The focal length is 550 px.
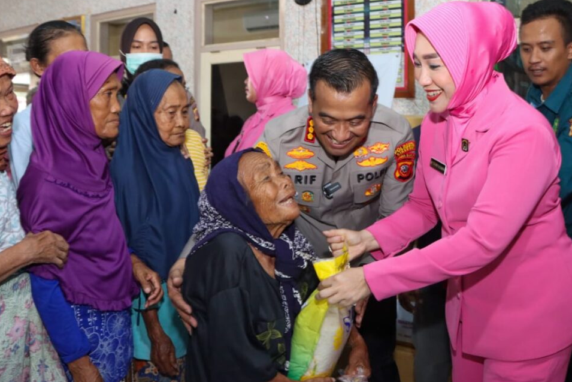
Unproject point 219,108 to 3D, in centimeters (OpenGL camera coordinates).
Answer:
(-56, 69, -462)

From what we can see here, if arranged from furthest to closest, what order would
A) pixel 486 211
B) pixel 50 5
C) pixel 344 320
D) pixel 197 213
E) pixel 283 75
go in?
pixel 50 5, pixel 283 75, pixel 197 213, pixel 344 320, pixel 486 211

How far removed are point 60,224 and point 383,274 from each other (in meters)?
0.99

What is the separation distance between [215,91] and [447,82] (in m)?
3.37

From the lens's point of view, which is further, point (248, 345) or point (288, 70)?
point (288, 70)

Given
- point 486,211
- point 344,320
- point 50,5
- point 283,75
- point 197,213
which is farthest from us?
point 50,5

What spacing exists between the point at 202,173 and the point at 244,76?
2342mm

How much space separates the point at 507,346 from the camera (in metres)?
1.41

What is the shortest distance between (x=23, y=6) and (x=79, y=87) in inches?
194

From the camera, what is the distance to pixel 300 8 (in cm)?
403

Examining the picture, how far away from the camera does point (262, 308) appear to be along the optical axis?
1.50 m

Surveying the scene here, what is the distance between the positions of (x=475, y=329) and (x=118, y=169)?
1300 mm

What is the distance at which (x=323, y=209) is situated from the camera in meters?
2.12

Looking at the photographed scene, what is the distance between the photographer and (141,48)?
10.7 ft

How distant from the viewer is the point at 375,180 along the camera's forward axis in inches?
82.9

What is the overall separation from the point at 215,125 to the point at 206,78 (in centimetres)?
41

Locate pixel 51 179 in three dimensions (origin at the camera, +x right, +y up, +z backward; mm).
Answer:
(-722, 35, -1688)

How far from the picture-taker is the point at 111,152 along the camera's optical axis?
2.42 meters

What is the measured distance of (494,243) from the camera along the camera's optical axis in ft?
4.35

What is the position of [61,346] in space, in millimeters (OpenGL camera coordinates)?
(-682, -472, -1665)

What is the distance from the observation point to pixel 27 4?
5.85 meters

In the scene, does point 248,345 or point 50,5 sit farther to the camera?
point 50,5
